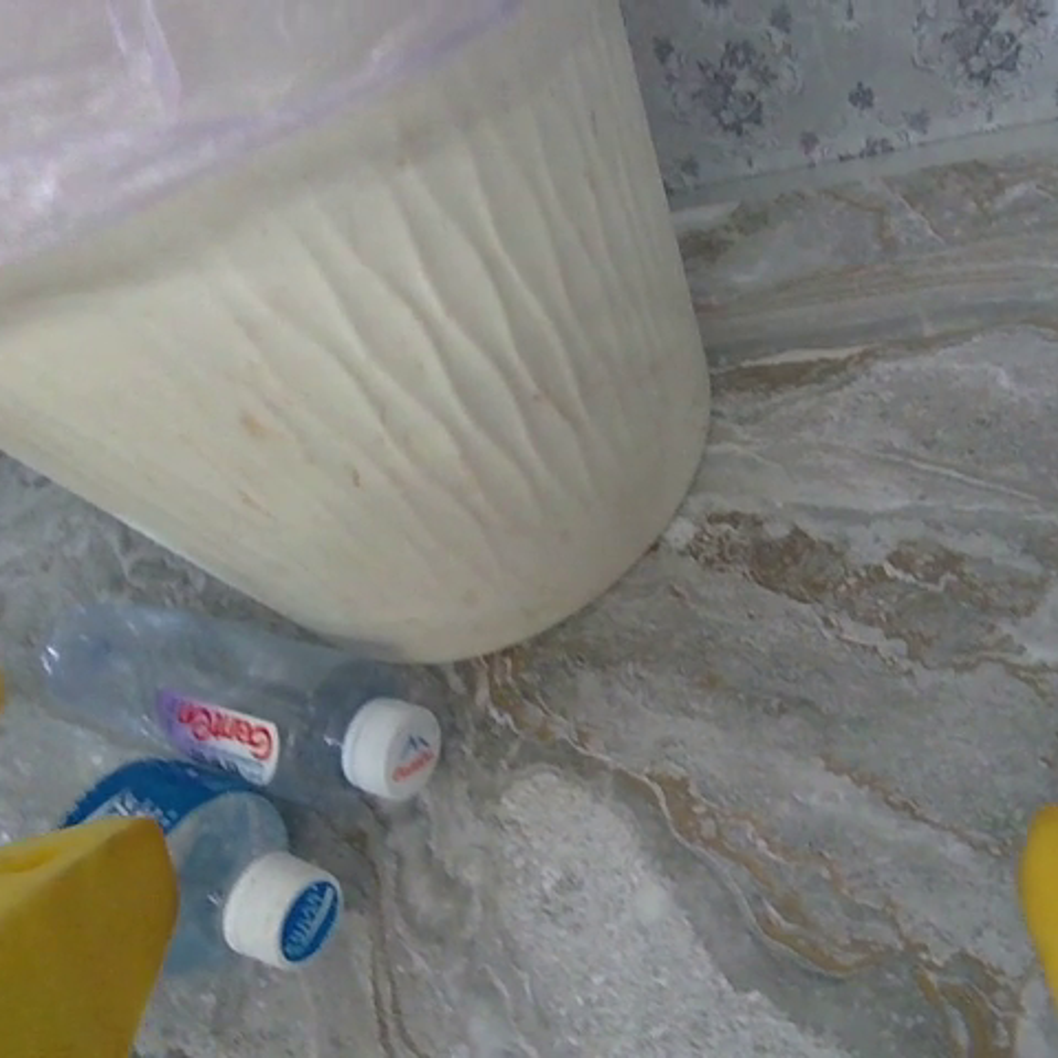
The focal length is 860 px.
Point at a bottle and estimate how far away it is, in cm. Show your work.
Pixel: (305, 717)
Edges: (222, 765), (262, 632)
Span in the image = √((262 - 222)² + (765 - 632)²) = 139 px
Physical span ≈ 4.7 cm
Distance from the camera = focal length × physical span / span in the image = 860 × 4.7 / 139 = 29.1 cm
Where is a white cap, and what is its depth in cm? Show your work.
Pixel: (285, 902)
Edges: (232, 887), (329, 935)
Span in the image = √((329 - 232)² + (935 - 887)²) = 108 px
Physical span ≈ 3.4 cm
Distance from the camera = focal length × physical span / span in the image = 860 × 3.4 / 108 = 27.1 cm
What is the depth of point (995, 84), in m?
0.394
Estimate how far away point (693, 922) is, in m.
0.258
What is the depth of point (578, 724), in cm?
30.6
